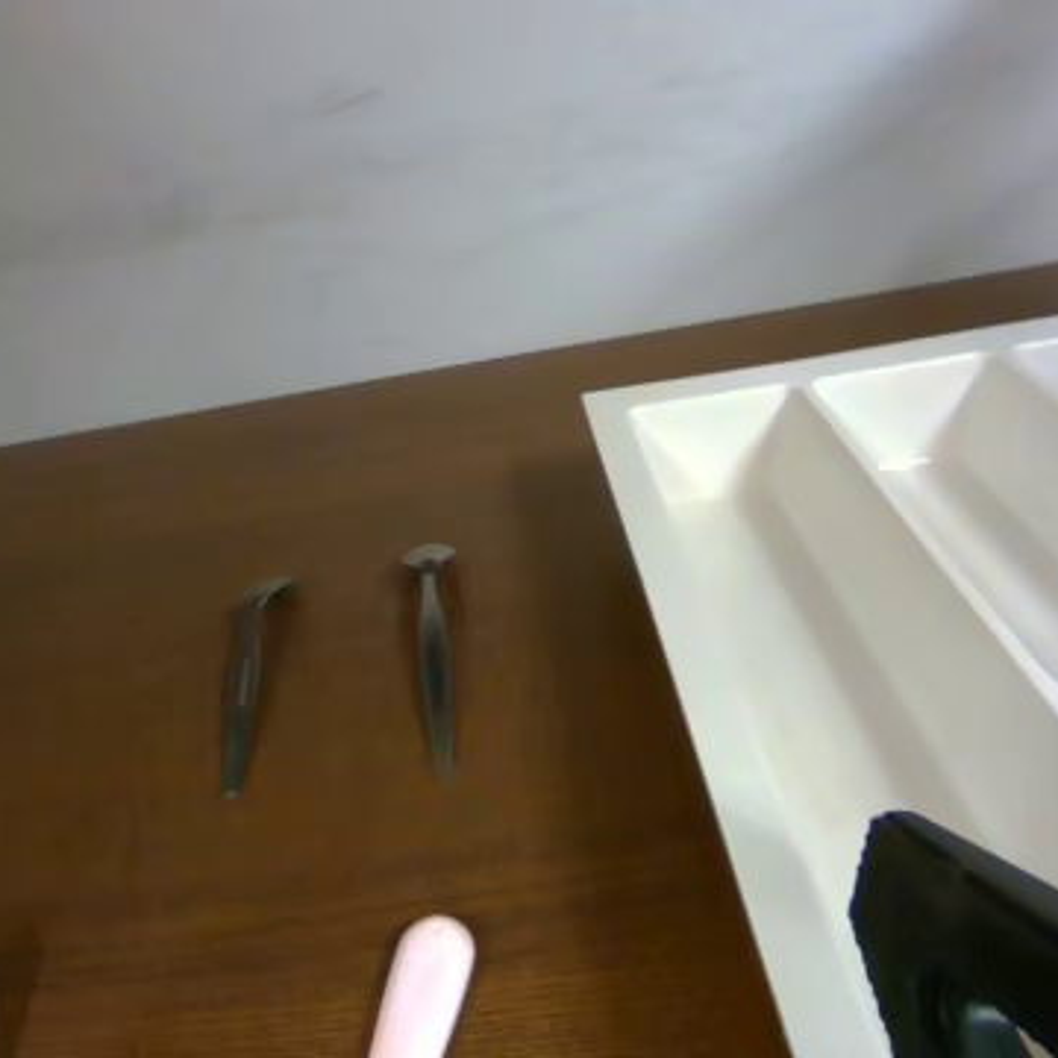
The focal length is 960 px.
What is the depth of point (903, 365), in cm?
40.7
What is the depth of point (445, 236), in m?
0.576
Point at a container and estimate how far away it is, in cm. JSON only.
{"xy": [997, 559], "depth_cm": 36.4}
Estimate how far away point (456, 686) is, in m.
0.360
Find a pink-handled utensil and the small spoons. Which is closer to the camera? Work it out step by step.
Pink-handled utensil: pixel (424, 985), depth: about 25.3 cm
Small spoons: pixel (251, 683), depth: about 38.2 cm
Depths: 25.3 < 38.2
Answer: pink-handled utensil
